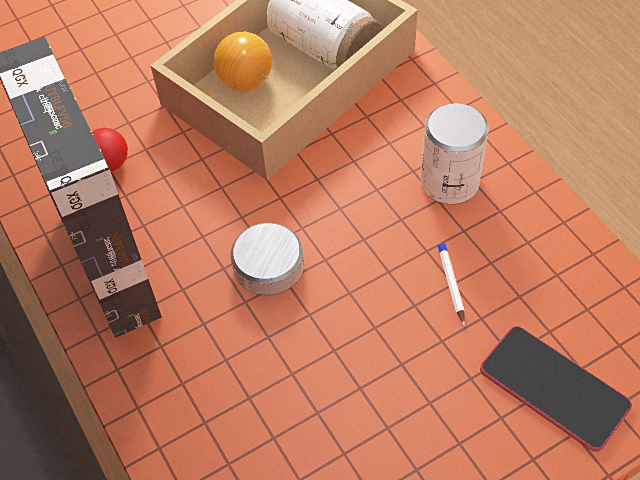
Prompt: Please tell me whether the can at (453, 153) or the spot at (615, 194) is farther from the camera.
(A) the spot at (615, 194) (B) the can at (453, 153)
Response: (A)

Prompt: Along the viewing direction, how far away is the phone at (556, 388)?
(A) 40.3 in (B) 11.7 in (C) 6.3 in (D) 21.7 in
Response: (A)

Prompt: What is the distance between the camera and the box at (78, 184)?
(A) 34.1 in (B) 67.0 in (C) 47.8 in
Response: (A)

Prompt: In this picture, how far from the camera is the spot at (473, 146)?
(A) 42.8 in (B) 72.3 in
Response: (A)

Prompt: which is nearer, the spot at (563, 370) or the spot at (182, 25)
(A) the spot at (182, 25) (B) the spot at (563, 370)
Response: (B)

